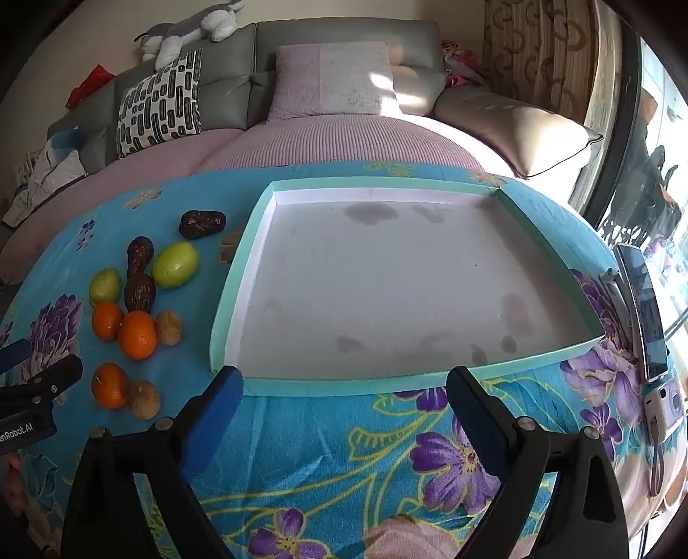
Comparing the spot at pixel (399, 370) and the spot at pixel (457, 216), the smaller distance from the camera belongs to the spot at pixel (399, 370).
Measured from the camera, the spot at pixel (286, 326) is 18.3cm away.
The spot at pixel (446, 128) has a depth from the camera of 55.8cm.
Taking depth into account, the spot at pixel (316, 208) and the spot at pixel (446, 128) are 53.4cm apart.
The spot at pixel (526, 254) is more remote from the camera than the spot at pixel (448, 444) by 10.8cm.
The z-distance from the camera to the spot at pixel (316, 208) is 28.5cm.
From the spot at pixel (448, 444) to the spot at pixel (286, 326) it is 13.2cm.
